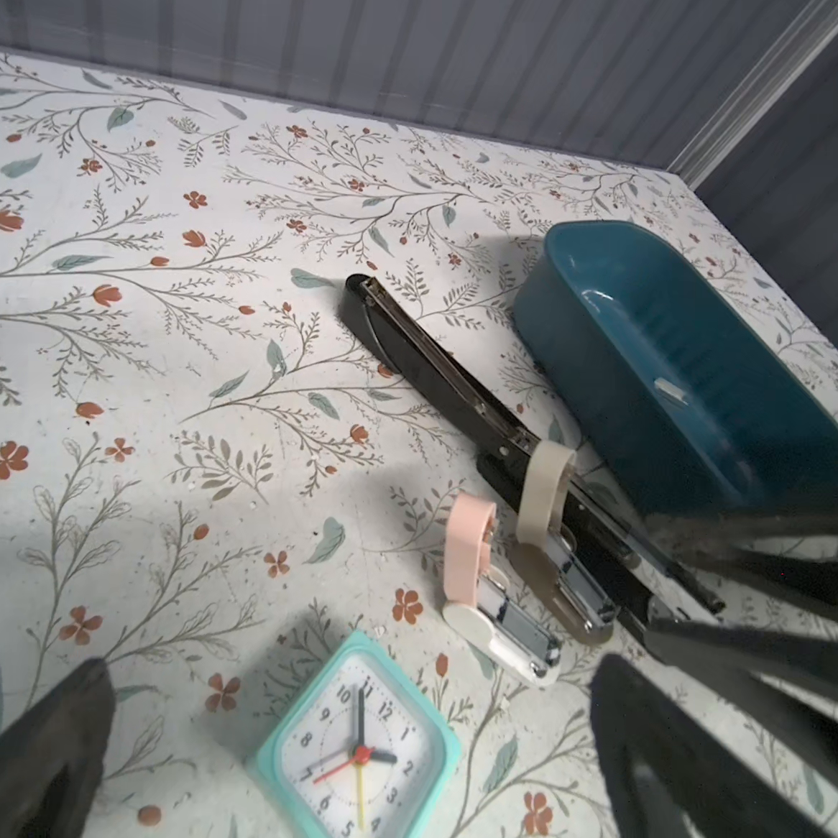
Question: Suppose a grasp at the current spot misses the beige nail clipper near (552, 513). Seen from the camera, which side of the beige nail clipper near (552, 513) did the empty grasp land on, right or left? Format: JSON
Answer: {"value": "left"}

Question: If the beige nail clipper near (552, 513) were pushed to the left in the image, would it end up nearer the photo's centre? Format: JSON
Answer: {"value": "yes"}

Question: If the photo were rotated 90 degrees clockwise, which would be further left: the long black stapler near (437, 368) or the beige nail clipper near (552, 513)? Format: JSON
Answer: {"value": "the beige nail clipper"}

